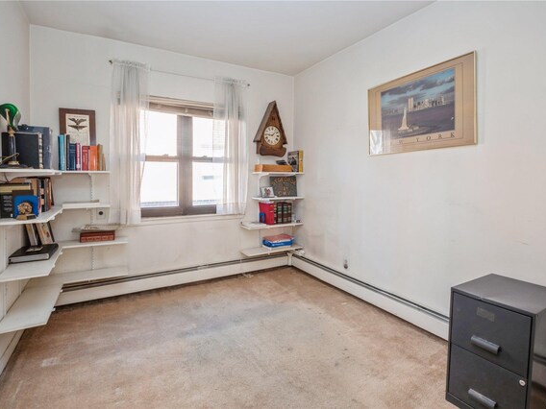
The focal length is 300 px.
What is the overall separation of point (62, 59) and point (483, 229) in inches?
156

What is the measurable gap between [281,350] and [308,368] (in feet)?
0.91

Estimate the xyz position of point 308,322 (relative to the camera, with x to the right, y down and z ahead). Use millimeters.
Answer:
(317, 1064, 2714)

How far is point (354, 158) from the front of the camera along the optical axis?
3253 mm

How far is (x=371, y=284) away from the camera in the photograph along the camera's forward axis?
3096 millimetres

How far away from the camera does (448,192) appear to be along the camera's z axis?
2.38m

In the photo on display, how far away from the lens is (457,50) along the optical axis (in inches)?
89.3

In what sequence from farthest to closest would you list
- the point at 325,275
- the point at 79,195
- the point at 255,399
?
the point at 325,275 → the point at 79,195 → the point at 255,399

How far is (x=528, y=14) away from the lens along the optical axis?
188 centimetres

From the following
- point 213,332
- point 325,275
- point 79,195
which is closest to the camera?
point 213,332

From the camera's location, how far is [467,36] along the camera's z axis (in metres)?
2.20

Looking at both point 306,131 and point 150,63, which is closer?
point 150,63

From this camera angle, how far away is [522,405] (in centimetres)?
143

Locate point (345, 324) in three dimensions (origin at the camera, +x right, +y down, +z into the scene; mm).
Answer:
(642, 1067, 2656)

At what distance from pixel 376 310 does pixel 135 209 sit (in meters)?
2.68

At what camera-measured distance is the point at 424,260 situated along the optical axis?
2576 millimetres

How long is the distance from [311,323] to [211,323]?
898 mm

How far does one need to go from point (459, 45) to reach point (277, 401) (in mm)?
2762

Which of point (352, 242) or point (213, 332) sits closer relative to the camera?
point (213, 332)

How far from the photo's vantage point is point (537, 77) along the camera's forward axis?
185 cm

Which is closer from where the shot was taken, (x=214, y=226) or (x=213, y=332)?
(x=213, y=332)

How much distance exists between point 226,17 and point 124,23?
3.18 ft

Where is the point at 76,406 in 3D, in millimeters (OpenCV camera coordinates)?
(-1108, 1141, 1698)
